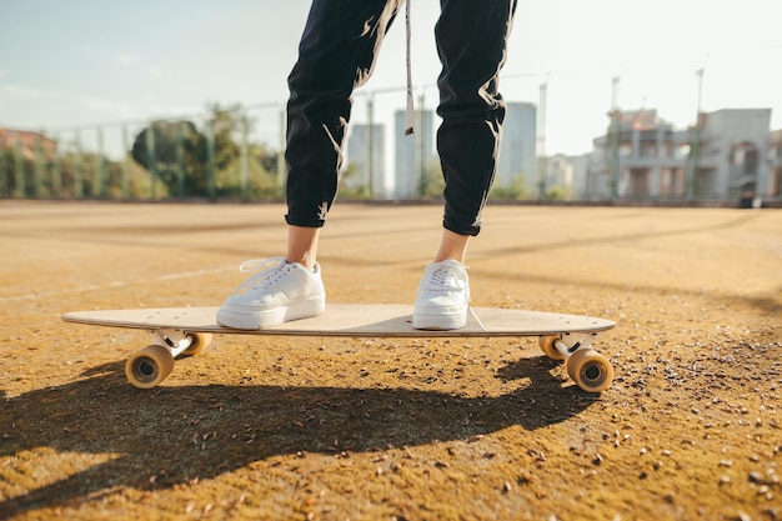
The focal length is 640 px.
Query: length the longboard please
Result: 3.4 feet
Query: Checking: how far is the white sneaker near (274, 295) from the skateboard truck near (163, 355)?
Result: 0.8 feet
